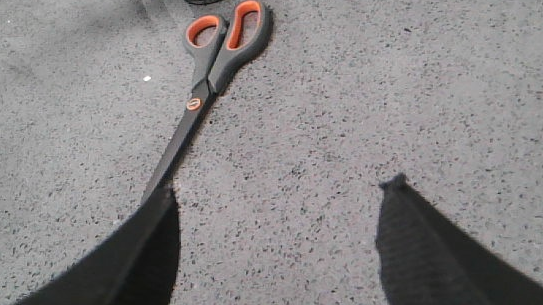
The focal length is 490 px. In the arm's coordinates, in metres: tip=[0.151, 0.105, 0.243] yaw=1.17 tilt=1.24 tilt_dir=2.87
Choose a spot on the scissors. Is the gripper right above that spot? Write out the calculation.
Scissors: pixel (224, 53)
Where the gripper would land: below the image
Offset right in the image ~ -0.085 m
Offset up in the image ~ 0.242 m
Image right, in the arm's axes = (cos(yaw), sin(yaw)) = (cos(1.17), sin(1.17)) = (0.390, 0.921)
Image up, in the arm's axes = (-sin(yaw), cos(yaw)) = (-0.921, 0.390)
Move = offset right * image right + offset up * image up = -0.085 * (0.390, 0.921) + 0.242 * (-0.921, 0.390) = (-0.256, 0.016) m
Goal = tip + move = (0.151, 0.105) + (-0.256, 0.016) = (-0.105, 0.121) m
Distance to move = sqrt((-0.256)**2 + 0.016**2) = 0.256 m
Lined up (within 0.02 m)? 0.256 >= 0.02, so no
